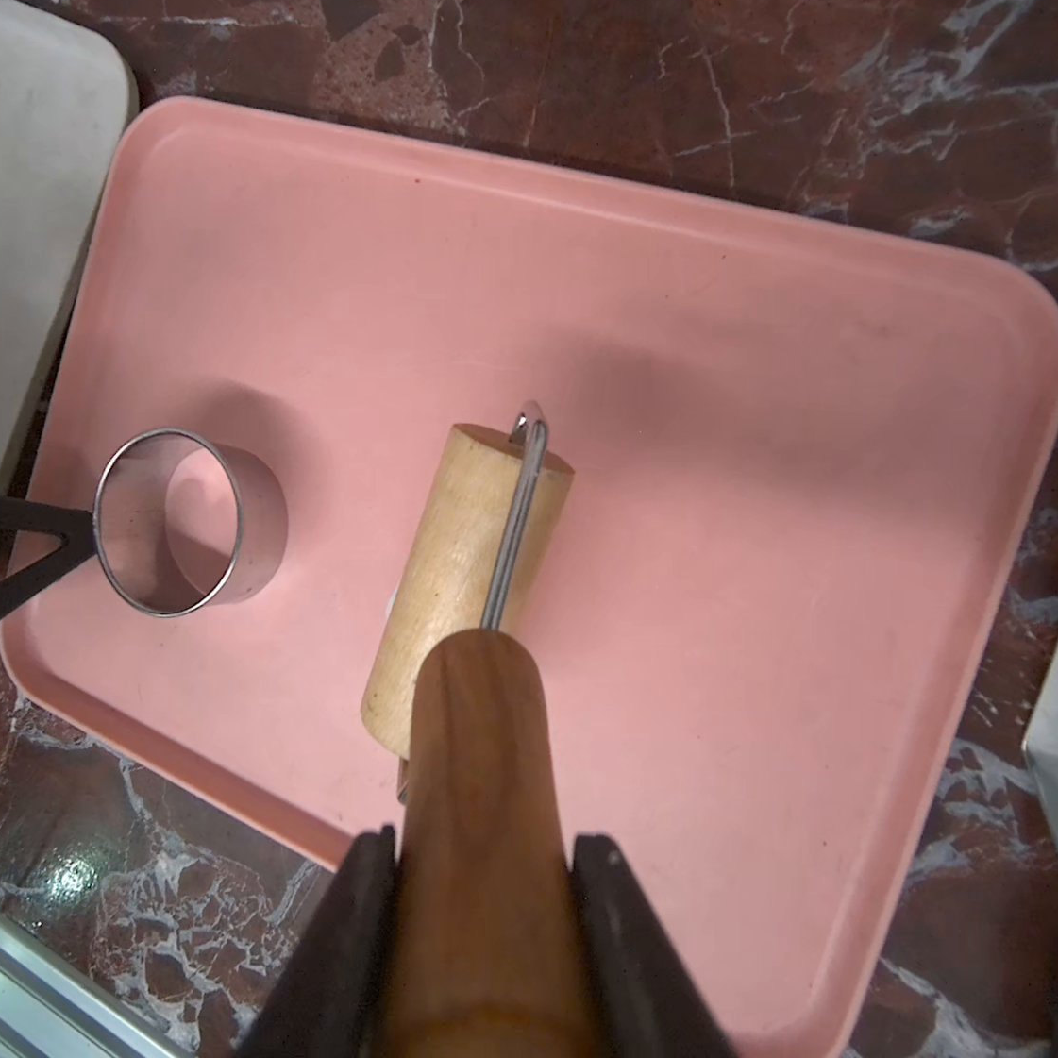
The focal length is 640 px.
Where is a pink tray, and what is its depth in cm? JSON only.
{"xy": [770, 416], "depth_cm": 22.6}
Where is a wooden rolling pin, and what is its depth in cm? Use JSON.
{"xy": [457, 562], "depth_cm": 17.3}
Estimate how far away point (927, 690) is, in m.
0.211
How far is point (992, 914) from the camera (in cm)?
20.8
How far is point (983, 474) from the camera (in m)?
0.209
